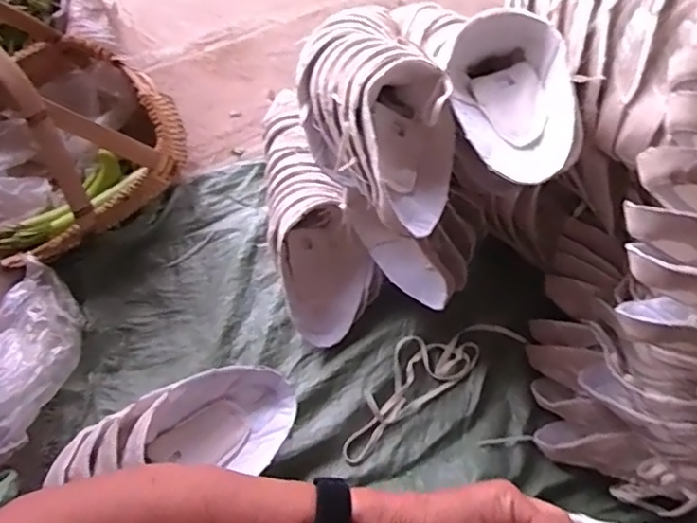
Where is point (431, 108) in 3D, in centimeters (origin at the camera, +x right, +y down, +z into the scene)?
(10.5, -19.4, 75.6)

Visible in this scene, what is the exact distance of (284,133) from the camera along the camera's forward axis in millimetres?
1086

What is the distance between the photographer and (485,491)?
371mm

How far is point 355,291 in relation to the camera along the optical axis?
0.98 metres

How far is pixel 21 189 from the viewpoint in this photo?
1.06 meters

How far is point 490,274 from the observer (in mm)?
1037

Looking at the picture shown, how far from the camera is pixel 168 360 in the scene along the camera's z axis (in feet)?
3.11

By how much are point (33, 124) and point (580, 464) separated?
889 mm

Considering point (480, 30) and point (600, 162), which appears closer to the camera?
point (480, 30)

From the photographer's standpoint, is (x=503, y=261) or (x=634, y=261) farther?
(x=503, y=261)

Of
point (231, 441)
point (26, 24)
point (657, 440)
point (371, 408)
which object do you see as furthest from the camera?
point (26, 24)

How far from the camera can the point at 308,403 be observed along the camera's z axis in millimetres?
904

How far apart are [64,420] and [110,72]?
25.64 inches

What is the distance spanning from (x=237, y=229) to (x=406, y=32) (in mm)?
445

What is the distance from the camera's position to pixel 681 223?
569 mm

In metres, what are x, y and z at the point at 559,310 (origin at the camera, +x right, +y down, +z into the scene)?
(0.340, 0.079, 0.964)

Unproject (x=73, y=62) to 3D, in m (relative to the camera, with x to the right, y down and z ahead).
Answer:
(-0.525, -0.380, 1.132)

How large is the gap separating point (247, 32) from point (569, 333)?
1.09 meters

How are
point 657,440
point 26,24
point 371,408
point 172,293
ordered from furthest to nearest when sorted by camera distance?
1. point 26,24
2. point 172,293
3. point 371,408
4. point 657,440

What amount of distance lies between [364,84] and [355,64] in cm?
5.8

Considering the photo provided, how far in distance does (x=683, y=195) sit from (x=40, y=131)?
0.79m

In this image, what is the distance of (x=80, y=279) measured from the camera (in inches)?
41.58

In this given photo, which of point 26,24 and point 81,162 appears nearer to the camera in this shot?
point 81,162
